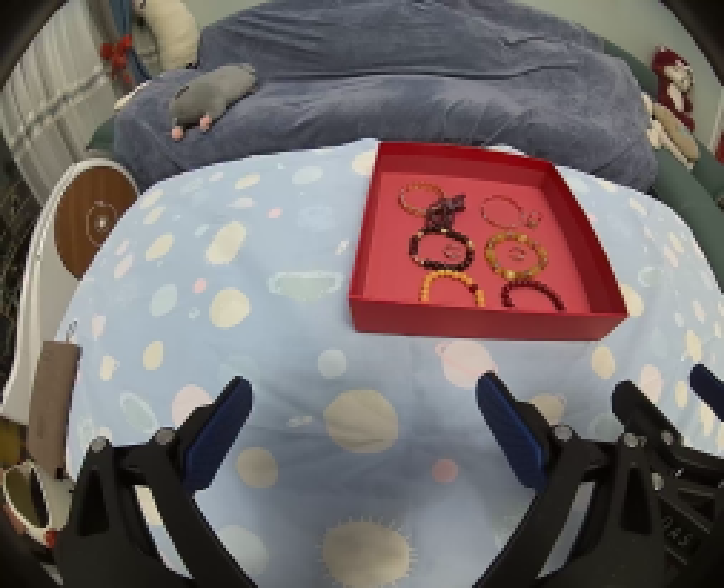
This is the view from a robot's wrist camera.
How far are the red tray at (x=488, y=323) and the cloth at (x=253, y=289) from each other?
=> 21 centimetres.
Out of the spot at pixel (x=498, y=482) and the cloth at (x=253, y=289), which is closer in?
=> The spot at pixel (x=498, y=482).
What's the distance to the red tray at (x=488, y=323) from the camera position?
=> 19 centimetres.
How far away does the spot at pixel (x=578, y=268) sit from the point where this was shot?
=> 24 centimetres.
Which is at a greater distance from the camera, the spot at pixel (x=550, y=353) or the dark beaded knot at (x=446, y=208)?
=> The dark beaded knot at (x=446, y=208).
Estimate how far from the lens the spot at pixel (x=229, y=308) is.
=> 25 centimetres.
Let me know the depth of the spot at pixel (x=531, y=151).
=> 69 centimetres.
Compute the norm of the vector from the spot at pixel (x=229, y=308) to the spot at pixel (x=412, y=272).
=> 18 centimetres.
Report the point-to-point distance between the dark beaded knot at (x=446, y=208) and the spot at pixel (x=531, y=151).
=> 70 centimetres.
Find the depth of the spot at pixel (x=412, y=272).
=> 26 centimetres.
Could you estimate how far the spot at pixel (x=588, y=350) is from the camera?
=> 19 centimetres.
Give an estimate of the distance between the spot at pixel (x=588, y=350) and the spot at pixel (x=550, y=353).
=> 5 centimetres.
